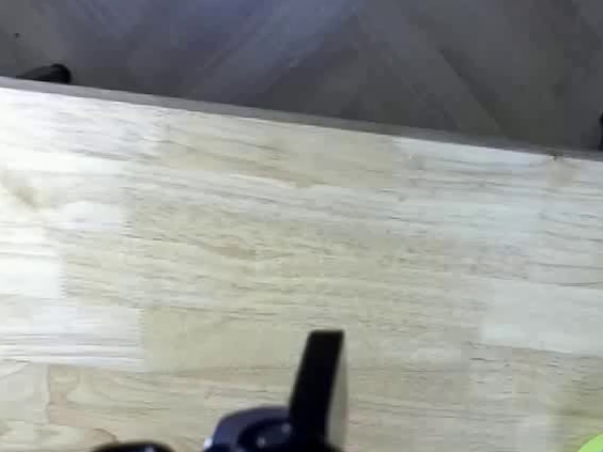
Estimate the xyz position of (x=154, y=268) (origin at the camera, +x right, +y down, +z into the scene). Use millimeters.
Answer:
(-95, 29, 537)

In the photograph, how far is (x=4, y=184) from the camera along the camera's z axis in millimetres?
528

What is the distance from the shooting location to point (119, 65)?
4.821 feet

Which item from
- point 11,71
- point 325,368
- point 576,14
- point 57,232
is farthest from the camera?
point 11,71

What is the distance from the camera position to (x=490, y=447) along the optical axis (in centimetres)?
55.9

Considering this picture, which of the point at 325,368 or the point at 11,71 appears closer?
the point at 325,368

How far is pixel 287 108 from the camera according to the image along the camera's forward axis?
1452 mm

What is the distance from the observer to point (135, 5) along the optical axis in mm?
1433

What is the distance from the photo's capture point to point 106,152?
1.681 ft

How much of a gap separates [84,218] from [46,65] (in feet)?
3.412

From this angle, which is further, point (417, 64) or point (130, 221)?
point (417, 64)

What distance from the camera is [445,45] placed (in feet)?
4.536

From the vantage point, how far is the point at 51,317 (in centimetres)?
55.9

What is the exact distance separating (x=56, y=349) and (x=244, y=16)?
961mm

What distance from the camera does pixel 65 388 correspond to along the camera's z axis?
1.900ft

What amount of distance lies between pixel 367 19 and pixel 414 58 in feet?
0.344

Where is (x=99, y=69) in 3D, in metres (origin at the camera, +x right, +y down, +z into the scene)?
(-0.350, -0.275, 1.477)

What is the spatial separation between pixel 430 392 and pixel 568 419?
0.104 meters

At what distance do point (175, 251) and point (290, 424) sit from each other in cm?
41.9

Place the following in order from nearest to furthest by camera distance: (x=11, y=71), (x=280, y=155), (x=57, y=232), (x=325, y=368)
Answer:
(x=325, y=368) → (x=280, y=155) → (x=57, y=232) → (x=11, y=71)

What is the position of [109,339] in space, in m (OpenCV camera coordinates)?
(-0.130, 0.079, 0.561)

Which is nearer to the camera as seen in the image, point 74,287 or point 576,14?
point 74,287

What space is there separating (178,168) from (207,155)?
0.070 feet
